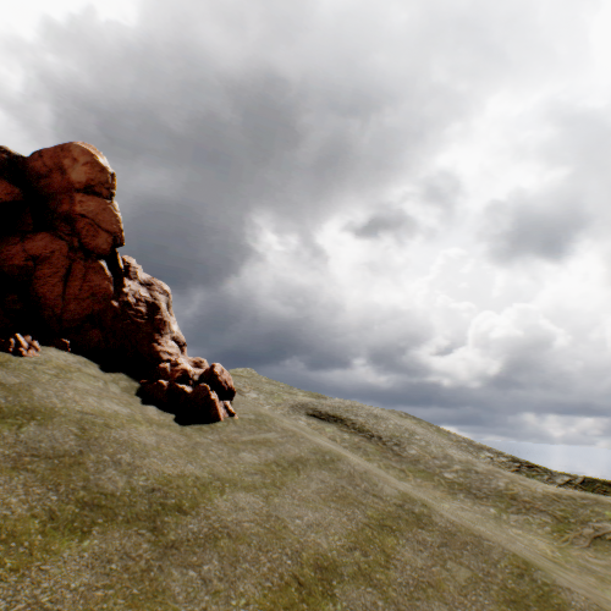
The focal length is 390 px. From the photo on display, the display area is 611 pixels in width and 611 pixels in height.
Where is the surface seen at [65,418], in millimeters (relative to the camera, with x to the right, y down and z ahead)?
(-5504, 2566, 9788)

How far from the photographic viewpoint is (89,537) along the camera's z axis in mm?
6989

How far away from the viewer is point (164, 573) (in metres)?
6.81

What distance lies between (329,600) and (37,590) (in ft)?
14.8

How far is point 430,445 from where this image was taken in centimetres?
3412

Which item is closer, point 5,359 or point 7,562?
point 7,562

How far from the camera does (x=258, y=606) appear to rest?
679 centimetres

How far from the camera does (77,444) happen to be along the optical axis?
9.04 m

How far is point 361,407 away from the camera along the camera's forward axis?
131ft

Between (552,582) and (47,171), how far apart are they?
2100 centimetres

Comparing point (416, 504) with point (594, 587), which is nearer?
point (416, 504)

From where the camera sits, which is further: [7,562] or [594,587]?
[594,587]

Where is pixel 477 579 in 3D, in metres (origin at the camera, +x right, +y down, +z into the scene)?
(3.92, 6.13, 9.09)

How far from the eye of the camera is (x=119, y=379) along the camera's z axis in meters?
14.5

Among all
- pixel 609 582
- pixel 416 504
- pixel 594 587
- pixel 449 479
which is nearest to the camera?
pixel 416 504

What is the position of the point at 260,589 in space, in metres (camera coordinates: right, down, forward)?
(-0.71, 4.78, 7.15)

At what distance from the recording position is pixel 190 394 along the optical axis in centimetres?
1394

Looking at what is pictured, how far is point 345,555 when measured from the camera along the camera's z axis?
8.72 metres

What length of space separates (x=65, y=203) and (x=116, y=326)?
16.7 ft

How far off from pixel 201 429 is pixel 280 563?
5619 mm

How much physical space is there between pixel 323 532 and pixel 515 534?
15.8m

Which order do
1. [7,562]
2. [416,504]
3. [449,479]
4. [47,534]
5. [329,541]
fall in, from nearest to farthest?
[7,562]
[47,534]
[329,541]
[416,504]
[449,479]

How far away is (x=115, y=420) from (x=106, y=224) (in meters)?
8.59
